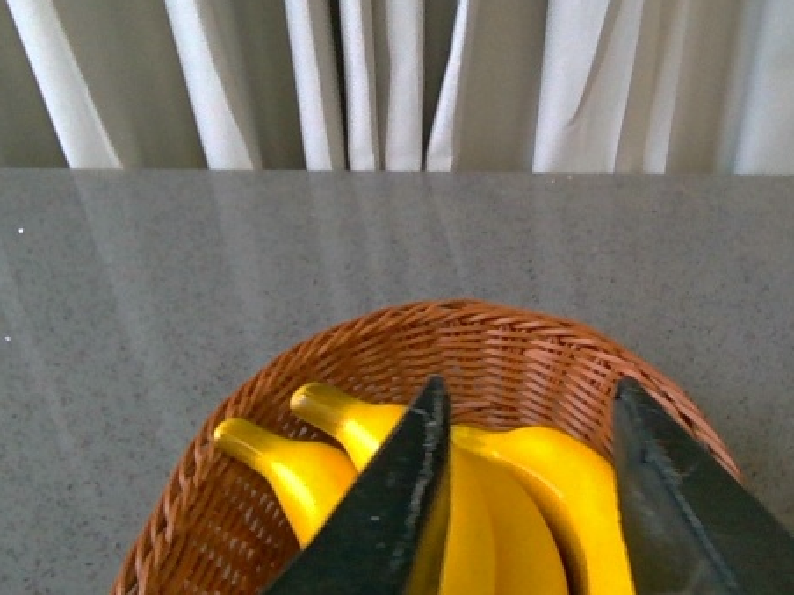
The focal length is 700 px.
distance from fingertips to the wicker basket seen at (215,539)?
252 mm.

